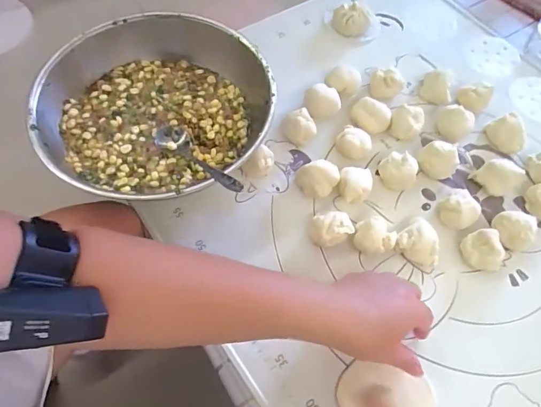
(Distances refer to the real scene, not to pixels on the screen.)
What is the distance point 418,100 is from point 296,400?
0.42m

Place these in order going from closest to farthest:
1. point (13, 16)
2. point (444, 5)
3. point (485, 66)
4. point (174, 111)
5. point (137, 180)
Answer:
point (137, 180)
point (174, 111)
point (485, 66)
point (444, 5)
point (13, 16)

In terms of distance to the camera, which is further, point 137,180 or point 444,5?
point 444,5

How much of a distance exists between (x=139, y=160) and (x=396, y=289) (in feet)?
0.99

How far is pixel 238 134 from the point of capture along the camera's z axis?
491 millimetres

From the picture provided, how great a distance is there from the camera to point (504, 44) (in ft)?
1.99

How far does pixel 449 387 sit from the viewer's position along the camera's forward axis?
39.5cm

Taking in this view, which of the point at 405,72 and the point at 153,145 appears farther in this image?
the point at 405,72

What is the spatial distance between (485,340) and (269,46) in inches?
19.06

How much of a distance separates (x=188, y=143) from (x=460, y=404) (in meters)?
0.39

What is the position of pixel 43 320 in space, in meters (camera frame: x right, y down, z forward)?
(-0.129, 0.066, 0.228)

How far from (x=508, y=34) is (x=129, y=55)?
0.58 meters

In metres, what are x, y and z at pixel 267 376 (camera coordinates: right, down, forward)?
(-0.003, 0.169, 0.392)

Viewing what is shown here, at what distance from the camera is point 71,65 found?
0.49 m

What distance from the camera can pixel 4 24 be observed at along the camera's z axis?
124.1 cm

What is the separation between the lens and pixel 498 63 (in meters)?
0.60

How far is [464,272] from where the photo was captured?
17.74 inches

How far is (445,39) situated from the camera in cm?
61.2

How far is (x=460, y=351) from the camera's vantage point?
1.349ft

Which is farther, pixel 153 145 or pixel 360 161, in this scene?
pixel 360 161

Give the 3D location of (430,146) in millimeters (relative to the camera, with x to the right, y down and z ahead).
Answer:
(196, -70, 493)

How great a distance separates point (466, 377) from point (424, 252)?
0.13 metres

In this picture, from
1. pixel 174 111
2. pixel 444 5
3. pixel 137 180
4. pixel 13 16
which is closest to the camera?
pixel 137 180
